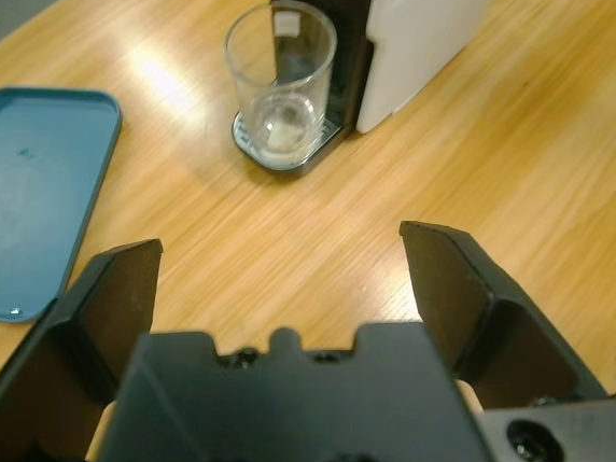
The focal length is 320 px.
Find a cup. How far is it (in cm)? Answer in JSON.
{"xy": [279, 47], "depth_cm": 24.1}
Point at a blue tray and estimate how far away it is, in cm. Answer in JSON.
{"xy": [9, 207], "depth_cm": 30.5}
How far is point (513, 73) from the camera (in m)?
0.322
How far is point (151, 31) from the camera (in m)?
0.366
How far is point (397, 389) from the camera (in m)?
0.049
